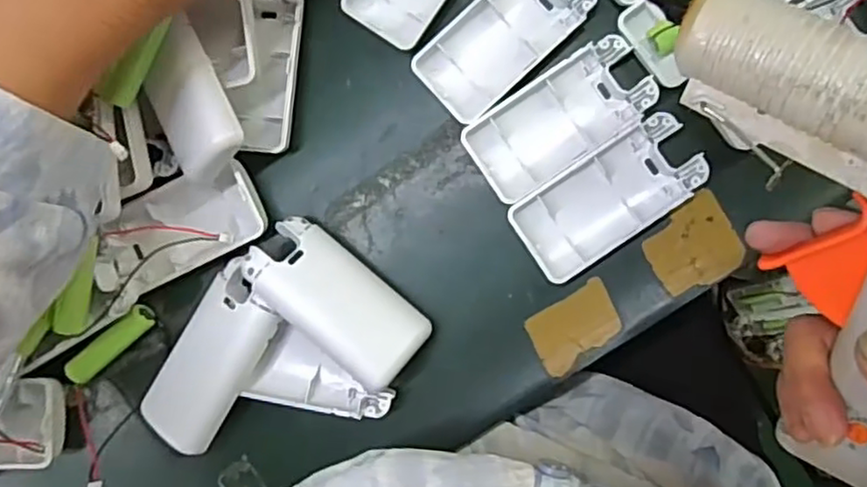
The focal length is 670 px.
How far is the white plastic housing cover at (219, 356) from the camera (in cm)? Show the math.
Opposite edges: (245, 260), (148, 426)
True size ~ 9.8 cm
Size in pixels = sqrt((245 - 148)**2 + (426 - 260)**2) = 192 px
Distance from the camera = focal length * true size / size in pixels = 670 * 9.8 / 192 = 34.2 cm
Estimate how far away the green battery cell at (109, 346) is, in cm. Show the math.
Opposite edges: (67, 381), (150, 310)
True size ~ 5.8 cm
Size in pixels = sqrt((150 - 67)**2 + (381 - 310)**2) = 109 px
Distance from the camera = focal length * true size / size in pixels = 670 * 5.8 / 109 = 35.7 cm
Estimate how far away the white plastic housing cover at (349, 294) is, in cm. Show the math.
Opposite edges: (252, 248), (400, 371)
True size ~ 9.6 cm
Size in pixels = sqrt((400 - 252)**2 + (371 - 248)**2) = 192 px
Distance from the camera = focal length * true size / size in pixels = 670 * 9.6 / 192 = 33.5 cm
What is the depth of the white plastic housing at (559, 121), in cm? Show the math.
Opposite edges: (491, 188), (652, 77)
True size ~ 9.8 cm
Size in pixels = sqrt((652 - 491)**2 + (188 - 77)**2) = 196 px
Distance from the camera = focal length * true size / size in pixels = 670 * 9.8 / 196 = 33.5 cm
